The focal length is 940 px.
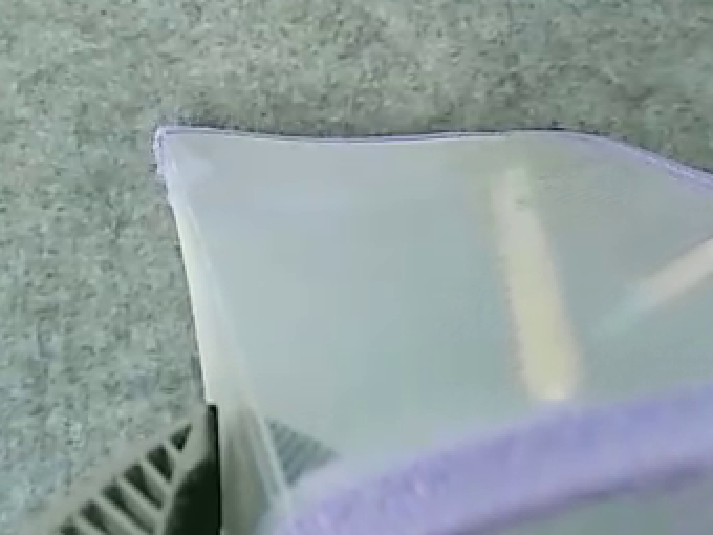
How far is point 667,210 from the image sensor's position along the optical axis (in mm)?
272

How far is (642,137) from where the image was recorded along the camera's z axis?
0.296m

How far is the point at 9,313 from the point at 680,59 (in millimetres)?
220

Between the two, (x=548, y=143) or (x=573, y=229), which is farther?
(x=548, y=143)

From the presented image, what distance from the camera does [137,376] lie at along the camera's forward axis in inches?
10.92

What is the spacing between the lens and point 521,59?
0.989 feet

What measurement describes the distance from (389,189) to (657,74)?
0.319 feet

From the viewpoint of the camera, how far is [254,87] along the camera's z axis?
29.8 cm

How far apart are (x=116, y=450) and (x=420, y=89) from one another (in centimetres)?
14.4

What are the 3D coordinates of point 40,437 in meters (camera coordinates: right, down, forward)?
(-0.093, 0.050, 0.273)

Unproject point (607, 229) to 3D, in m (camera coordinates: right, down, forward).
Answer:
(0.069, -0.010, 0.265)

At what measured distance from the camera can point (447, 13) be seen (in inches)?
11.98

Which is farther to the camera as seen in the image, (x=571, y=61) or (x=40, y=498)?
(x=571, y=61)

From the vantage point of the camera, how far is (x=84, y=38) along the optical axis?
30.1 centimetres

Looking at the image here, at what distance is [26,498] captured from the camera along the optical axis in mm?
269

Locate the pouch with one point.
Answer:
(468, 305)
